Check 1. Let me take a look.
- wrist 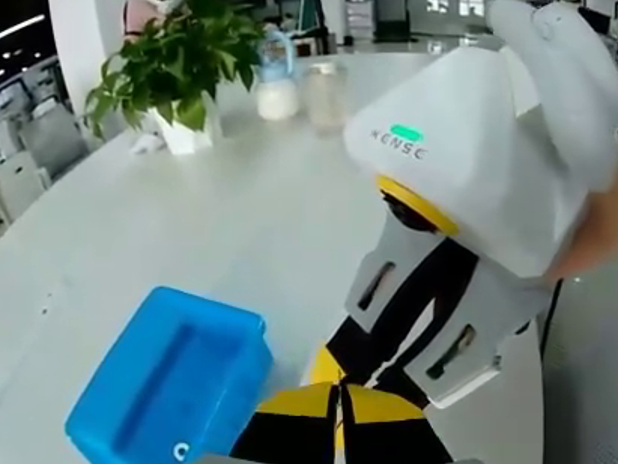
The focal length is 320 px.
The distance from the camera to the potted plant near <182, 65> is 437 millimetres.
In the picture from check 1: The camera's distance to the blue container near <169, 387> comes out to 243 millimetres.
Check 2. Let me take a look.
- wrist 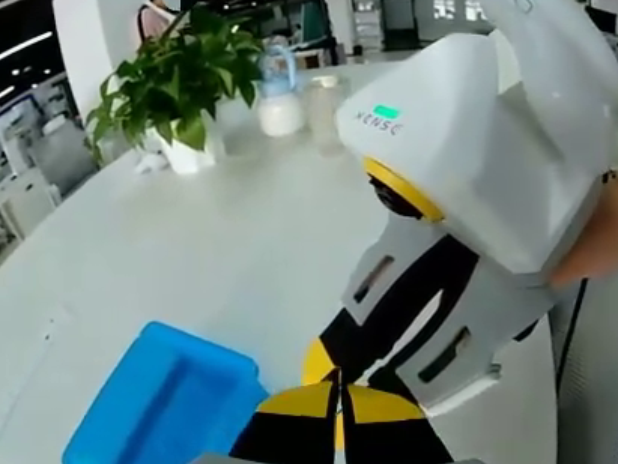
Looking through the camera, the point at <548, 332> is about 207 millimetres away.
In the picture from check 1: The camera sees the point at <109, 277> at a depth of 380 millimetres.
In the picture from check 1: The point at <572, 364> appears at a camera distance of 183 millimetres.
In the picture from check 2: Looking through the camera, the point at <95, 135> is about 486 millimetres away.
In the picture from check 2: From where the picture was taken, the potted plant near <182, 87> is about 455 millimetres away.
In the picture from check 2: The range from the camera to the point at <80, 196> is 777 millimetres.
